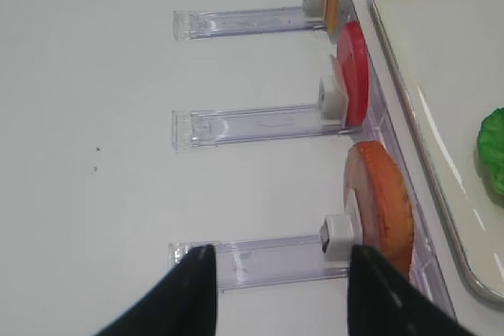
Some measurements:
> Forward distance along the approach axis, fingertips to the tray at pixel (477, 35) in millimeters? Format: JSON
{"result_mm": 374}
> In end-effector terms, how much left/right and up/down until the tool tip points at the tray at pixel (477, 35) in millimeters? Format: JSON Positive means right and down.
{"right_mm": 200, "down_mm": -13}
